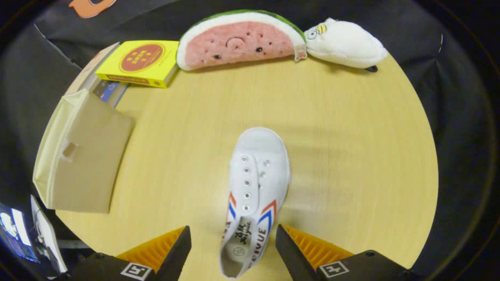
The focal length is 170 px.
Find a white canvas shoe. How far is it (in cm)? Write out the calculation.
Position in the image: (259, 164)
Endpoints: (228, 200), (280, 206)
Size in pixels = √((280 - 228)² + (206 - 200)²) = 52 px
Physical size ≈ 6.6 cm
Distance from the camera = focal length · physical size / size in pixels = 170 · 6.6 / 52 = 21.6 cm
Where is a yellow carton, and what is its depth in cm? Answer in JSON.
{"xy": [141, 62], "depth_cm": 35.3}
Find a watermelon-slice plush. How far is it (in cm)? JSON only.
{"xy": [235, 37], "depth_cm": 27.2}
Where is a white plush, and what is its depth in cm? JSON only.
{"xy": [341, 43], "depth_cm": 22.3}
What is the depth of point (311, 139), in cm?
26.8
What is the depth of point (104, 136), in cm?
28.4
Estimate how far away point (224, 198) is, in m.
0.265
